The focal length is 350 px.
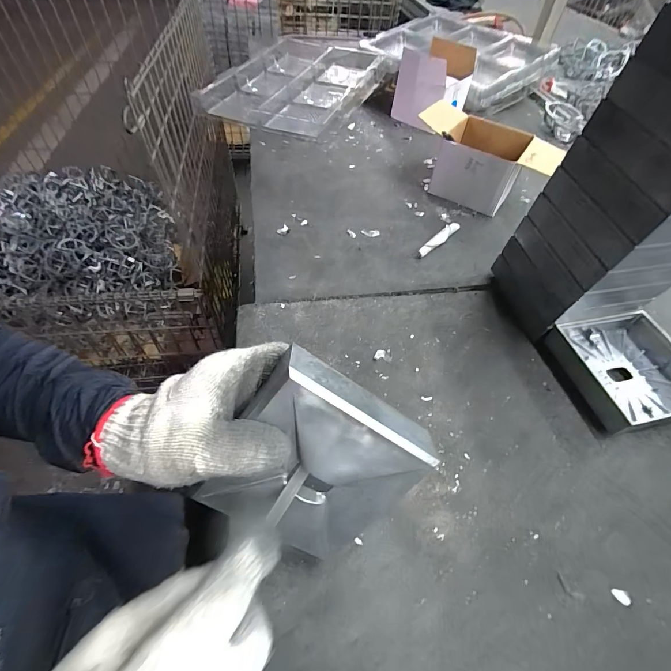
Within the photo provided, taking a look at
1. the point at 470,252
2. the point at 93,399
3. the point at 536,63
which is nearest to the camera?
the point at 93,399

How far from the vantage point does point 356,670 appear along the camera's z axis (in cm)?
25.8

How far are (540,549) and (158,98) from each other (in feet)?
3.11

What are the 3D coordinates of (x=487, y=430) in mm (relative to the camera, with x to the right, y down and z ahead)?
(168, 104, 382)

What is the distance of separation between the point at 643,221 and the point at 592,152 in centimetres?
8.7

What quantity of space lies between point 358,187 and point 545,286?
393mm

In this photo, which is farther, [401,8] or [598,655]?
[401,8]

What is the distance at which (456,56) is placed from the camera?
762 mm

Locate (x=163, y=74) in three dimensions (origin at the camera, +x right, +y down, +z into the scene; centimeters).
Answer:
(-35.4, -53.8, 71.1)

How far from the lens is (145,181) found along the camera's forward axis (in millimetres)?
1500

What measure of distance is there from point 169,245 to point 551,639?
1.43 metres

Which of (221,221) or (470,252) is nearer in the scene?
(470,252)

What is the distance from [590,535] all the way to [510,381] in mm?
164

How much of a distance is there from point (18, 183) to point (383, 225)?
164.4cm

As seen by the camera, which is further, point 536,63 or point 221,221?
point 221,221

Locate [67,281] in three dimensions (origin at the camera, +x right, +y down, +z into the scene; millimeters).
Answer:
(-898, -182, 1169)

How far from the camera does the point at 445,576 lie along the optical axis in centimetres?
29.9

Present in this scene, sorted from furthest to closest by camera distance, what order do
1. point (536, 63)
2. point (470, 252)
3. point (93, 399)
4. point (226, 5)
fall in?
1. point (226, 5)
2. point (536, 63)
3. point (470, 252)
4. point (93, 399)

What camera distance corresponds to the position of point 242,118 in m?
0.79

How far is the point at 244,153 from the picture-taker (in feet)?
6.03

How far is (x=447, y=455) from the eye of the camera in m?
0.36

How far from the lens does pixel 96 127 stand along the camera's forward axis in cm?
143.0

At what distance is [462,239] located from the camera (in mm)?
587
